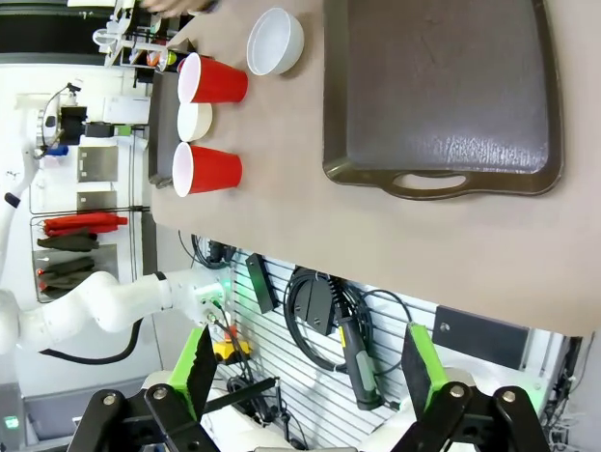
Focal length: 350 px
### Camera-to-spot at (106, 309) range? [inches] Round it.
32

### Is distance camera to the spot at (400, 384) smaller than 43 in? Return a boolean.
True

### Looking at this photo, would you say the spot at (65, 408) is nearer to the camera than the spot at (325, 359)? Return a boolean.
False

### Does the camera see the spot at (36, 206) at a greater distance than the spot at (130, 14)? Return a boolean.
True

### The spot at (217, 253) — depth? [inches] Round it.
39

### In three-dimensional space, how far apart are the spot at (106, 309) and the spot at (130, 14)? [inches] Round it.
92

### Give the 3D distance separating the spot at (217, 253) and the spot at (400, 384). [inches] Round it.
25

